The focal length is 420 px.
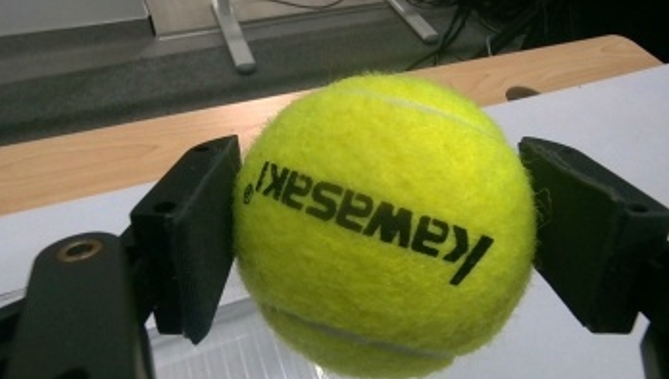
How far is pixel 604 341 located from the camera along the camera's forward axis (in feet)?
0.907

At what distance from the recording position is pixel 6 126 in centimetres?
127.3

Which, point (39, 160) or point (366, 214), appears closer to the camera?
point (366, 214)

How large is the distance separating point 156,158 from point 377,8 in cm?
177.0

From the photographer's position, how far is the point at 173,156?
1.266ft

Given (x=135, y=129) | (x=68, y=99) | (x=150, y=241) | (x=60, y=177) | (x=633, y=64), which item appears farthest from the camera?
(x=68, y=99)

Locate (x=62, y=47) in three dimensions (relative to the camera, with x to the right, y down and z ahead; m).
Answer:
(-0.965, -0.504, 1.528)

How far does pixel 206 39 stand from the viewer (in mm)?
1642

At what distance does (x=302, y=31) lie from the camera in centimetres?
174.0

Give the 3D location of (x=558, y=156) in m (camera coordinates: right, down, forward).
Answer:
(0.053, -0.008, 0.096)

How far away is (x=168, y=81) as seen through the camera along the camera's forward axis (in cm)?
146.4

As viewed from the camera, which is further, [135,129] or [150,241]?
[135,129]

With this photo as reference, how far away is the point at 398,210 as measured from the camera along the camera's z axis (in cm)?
7.9

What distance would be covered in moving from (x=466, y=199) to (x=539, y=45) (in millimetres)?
1616

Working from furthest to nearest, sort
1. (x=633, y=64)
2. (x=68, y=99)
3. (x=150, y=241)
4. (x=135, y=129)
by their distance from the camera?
(x=68, y=99), (x=633, y=64), (x=135, y=129), (x=150, y=241)

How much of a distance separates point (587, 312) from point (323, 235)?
56 mm

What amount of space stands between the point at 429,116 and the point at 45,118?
152.8 centimetres

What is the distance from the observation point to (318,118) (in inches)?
3.47

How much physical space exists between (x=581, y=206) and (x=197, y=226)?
7.8 centimetres

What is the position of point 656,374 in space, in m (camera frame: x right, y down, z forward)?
(0.056, 0.032, 0.069)

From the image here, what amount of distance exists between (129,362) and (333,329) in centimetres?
4.2

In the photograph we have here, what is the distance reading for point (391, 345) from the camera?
85 millimetres

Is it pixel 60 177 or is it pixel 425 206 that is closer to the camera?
pixel 425 206
